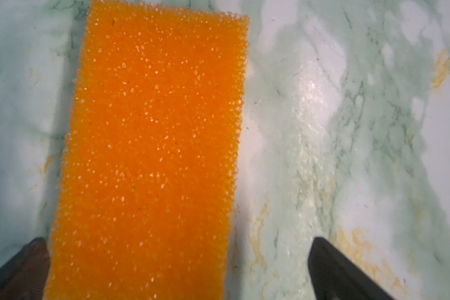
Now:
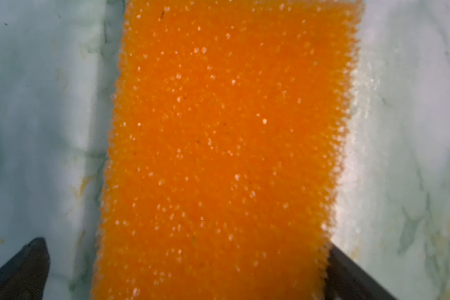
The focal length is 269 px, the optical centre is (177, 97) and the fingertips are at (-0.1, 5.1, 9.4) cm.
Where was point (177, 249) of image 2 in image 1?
[120, 197]
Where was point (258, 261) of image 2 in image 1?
[183, 204]
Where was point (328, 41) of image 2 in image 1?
[228, 42]
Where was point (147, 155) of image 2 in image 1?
[99, 125]
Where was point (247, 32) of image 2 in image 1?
[173, 36]
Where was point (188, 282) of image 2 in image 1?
[129, 224]
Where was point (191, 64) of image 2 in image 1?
[133, 57]
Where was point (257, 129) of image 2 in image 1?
[181, 103]
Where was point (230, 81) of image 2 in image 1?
[161, 69]
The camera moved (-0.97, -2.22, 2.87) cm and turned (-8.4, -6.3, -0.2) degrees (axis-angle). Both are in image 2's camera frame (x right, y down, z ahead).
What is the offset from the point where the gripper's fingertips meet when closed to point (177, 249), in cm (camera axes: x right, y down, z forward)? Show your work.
In image 1: (120, 197)
Lens distortion: small
Without the rotation = (120, 197) rotated by (8.4, 6.3, 0.2) degrees = (152, 153)
Shift in y = 153 - 249 = -96 px
Pixels from centre = 153 - 97 = 56 px
Depth = (focal length × move down - pixels from centre × move ahead) / shift = (269 × (-2.22) - 56 × 2.87) / (-96) = (-597.18 - 160.72) / (-96) = -757.9 / (-96) = 7.9 cm
Right of the camera ≈ 0.0 cm
Down from the camera ≈ 4.2 cm
From the fingertips = (right, down, depth) - fingertips = (0.0, 4.2, 7.9) - (-0.1, 5.1, 9.4) = (0.1, -0.9, -1.5) cm
Is that point where the fingertips would close? maybe
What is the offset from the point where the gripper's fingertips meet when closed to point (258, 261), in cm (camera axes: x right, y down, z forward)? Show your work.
In image 1: (183, 204)
Lens distortion: small
Without the rotation = (183, 204) rotated by (8.4, 6.3, 0.2) degrees = (212, 161)
Shift in y = 161 - 261 = -100 px
Pixels from centre = 161 - 97 = 64 px
Depth = (focal length × move down - pixels from centre × move ahead) / shift = (269 × (-2.22) - 64 × 2.87) / (-100) = (-597.18 - 183.68) / (-100) = -780.86 / (-100) = 7.8 cm
Right of the camera ≈ 2.4 cm
Down from the camera ≈ 4.5 cm
From the fingertips = (right, down, depth) - fingertips = (2.4, 4.5, 7.8) - (-0.1, 5.1, 9.4) = (2.5, -0.6, -1.6) cm
Is that point where the fingertips would close? maybe
